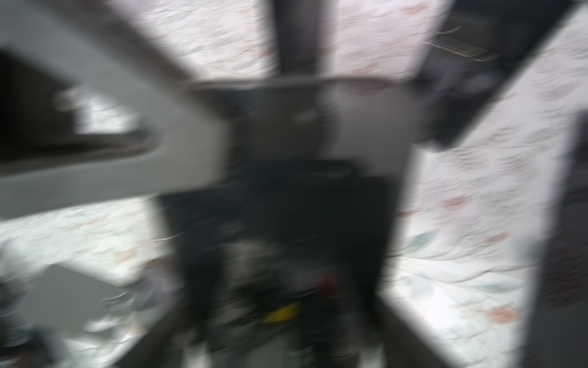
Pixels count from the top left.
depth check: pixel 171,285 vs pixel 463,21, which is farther pixel 171,285
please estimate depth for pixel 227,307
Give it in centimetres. 7.7
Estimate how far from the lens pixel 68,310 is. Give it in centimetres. 22.8
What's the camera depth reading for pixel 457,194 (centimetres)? 26.8
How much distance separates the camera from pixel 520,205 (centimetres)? 25.2
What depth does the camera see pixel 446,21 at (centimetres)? 18.2
